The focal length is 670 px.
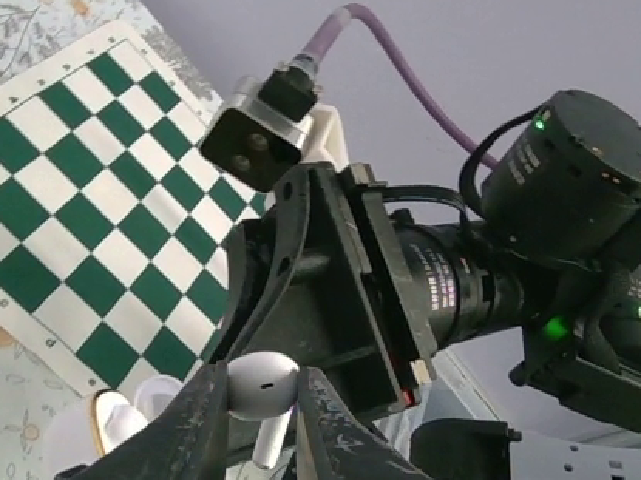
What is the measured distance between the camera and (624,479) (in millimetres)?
431

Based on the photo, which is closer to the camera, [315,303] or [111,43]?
[315,303]

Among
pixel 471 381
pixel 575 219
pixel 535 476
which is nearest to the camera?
pixel 575 219

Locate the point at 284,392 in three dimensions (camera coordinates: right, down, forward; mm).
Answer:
(-8, 34, 147)

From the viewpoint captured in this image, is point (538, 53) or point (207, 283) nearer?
point (207, 283)

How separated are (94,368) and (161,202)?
0.170m

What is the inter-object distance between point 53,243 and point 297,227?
0.865 ft

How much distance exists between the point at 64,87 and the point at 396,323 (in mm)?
391

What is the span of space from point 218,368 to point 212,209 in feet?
1.531

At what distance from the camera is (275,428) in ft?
0.516

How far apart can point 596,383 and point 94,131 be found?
40.8 cm

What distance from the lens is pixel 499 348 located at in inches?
30.92

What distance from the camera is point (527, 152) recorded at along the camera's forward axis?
0.934 ft

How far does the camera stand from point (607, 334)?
1.029 ft

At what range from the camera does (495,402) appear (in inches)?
32.21

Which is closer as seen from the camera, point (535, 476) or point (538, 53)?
point (535, 476)

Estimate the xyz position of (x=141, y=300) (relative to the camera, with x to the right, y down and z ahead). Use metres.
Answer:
(-0.133, 0.045, 0.481)

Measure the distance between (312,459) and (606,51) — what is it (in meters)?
0.600

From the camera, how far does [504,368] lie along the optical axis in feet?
2.611

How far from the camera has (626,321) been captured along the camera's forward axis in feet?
1.032

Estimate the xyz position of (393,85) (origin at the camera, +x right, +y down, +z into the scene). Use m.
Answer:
(0.069, -0.149, 0.672)

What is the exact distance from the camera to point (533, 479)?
1.433 feet

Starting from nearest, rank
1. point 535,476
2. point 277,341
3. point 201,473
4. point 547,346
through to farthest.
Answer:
1. point 201,473
2. point 277,341
3. point 547,346
4. point 535,476
